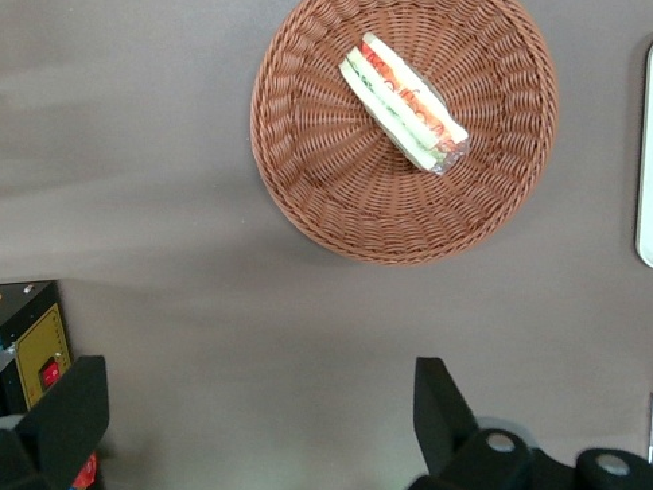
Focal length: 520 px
Prompt: From the wrist camera view, how far is the sandwich from the fingertips in m? Just the number.
Response: 0.338

Prompt: How far the fingers are from the reddish-brown woven basket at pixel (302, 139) in m? Just the number.
Response: 0.401

